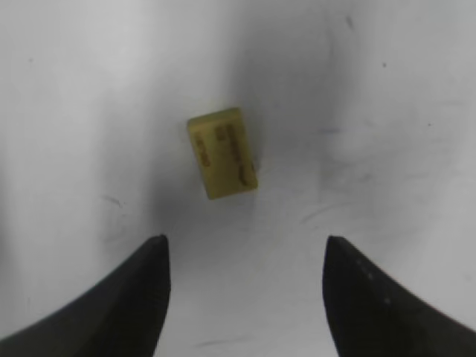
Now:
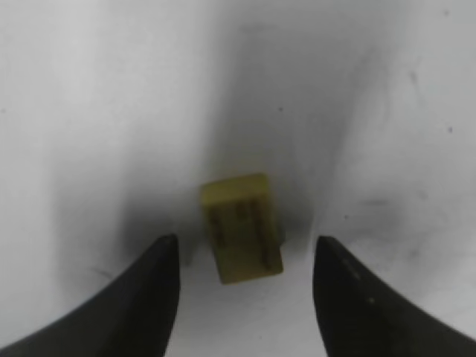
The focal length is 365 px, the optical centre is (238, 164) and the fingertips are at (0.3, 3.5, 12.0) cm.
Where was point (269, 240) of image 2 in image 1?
[243, 158]
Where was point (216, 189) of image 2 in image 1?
[199, 119]
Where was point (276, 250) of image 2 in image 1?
[250, 167]
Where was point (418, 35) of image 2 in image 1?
out of view
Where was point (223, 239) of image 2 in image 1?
[207, 159]
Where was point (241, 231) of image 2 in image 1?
[220, 149]
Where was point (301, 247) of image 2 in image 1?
[271, 167]
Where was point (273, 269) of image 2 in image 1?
[249, 185]
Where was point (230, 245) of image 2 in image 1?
[213, 163]
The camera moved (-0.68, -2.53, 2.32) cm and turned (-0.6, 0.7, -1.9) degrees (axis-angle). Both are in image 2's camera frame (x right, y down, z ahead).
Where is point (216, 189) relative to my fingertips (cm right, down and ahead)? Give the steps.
In image 1: (199, 119)
Lens distortion: small
With the camera's turn undone = (199, 119) rotated by (0.6, -0.7, 1.9) degrees = (196, 114)
Parallax in y = 114 - 189 = -75 px
Pixels from centre = 114 - 164 = -50 px
Depth = (focal length · move down - pixels from centre · move ahead) / parallax = (365 · (-2.53) - (-50) · 2.32) / (-75) = (-923.45 - (-116)) / (-75) = -807.45 / (-75) = 10.8 cm
Right of the camera = (x - centre x) · depth / focal length = (216 - 238) · 10.8 / 365 = -0.7 cm
Down from the camera = (y - centre y) · depth / focal length = (189 - 164) · 10.8 / 365 = 0.7 cm
Offset = (right, down, depth) - fingertips = (-0.7, 0.7, 10.8) - (0.3, 3.5, 12.0) = (-1.0, -2.8, -1.2) cm
Between the fingers? no
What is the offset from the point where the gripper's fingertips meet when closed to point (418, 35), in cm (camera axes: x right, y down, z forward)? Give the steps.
In image 1: out of view, so can't triangulate
Depth by eye ≈ 10.3 cm
Right of the camera = (x - centre x) · depth / focal length = (418 - 238) · 10.3 / 365 = 5.1 cm
Down from the camera = (y - centre y) · depth / focal length = (35 - 164) · 10.3 / 365 = -3.6 cm
Offset = (right, down, depth) - fingertips = (5.1, -3.6, 10.3) - (0.3, 3.5, 12.0) = (4.8, -7.1, -1.7) cm
Between the fingers? no
